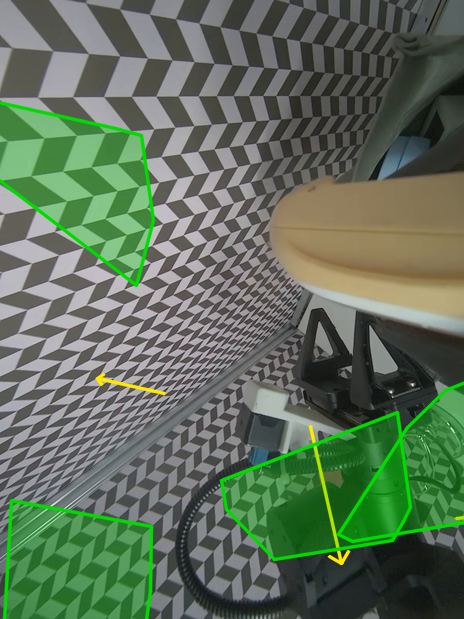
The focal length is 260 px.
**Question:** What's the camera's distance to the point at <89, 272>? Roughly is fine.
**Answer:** around 258mm

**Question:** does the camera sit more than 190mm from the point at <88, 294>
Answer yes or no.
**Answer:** yes

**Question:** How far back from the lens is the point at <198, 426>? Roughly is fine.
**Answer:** around 680mm

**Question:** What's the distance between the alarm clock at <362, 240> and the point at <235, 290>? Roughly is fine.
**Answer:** around 402mm

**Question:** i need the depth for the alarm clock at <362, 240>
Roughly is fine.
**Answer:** around 68mm

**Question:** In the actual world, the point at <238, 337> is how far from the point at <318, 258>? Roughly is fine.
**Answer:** around 543mm

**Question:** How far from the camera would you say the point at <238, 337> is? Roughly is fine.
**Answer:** around 615mm

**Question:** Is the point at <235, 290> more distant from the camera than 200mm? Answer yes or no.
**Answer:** yes

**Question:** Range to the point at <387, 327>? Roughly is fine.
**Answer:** around 75mm

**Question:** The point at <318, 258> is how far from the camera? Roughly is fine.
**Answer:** around 78mm

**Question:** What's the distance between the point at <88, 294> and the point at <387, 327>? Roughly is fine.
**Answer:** around 273mm

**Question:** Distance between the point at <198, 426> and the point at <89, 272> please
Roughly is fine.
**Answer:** around 537mm

